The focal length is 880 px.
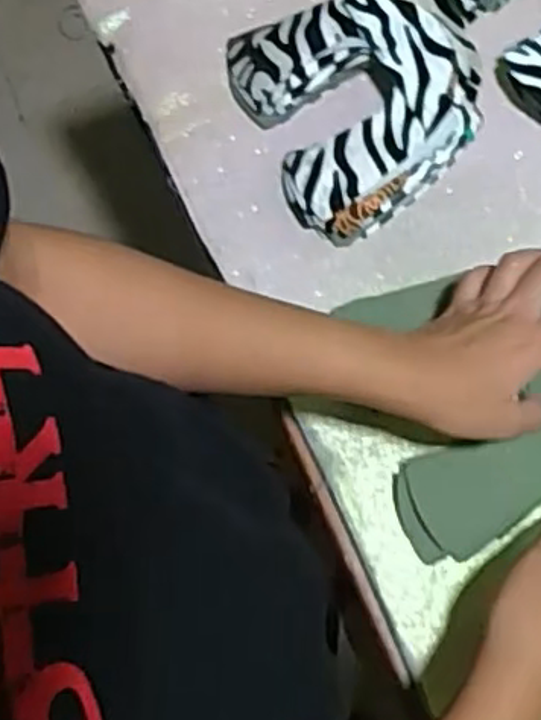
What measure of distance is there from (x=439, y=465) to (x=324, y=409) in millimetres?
81

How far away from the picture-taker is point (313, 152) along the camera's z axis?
1.927ft

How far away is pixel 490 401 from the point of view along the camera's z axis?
0.468 metres

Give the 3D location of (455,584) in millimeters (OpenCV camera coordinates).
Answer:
(111, 131, 545)

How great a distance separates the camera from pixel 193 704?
21.69 inches

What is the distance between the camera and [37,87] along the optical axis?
1496 millimetres

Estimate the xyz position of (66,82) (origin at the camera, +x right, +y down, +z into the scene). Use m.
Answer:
(-0.348, -0.473, 1.480)

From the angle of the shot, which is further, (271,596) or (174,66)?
(174,66)

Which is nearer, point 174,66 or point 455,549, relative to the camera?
point 455,549

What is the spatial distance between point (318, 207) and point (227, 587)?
9.68 inches

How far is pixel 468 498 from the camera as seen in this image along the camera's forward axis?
21.75 inches

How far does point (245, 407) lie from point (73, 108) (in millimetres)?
1035

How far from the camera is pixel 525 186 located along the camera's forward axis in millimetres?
604

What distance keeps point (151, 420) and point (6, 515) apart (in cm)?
37.8

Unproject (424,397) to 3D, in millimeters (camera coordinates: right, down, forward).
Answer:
(80, 18, 461)

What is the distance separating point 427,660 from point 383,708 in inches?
1.42

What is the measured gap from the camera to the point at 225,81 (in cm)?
63.4

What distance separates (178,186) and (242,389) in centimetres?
21.7

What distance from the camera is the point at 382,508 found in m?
0.560

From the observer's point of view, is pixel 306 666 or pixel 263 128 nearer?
pixel 306 666

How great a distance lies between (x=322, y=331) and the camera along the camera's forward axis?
0.455 meters
